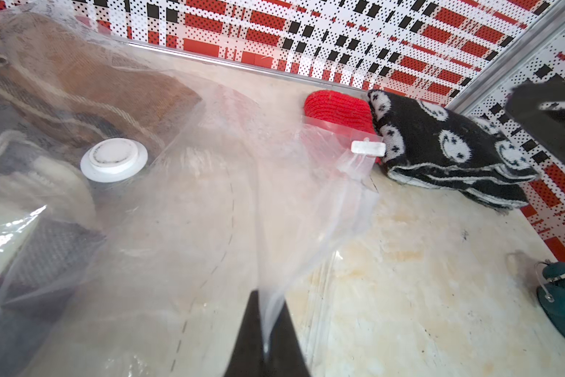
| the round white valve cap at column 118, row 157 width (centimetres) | 3.8 |
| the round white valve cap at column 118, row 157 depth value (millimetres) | 222 |
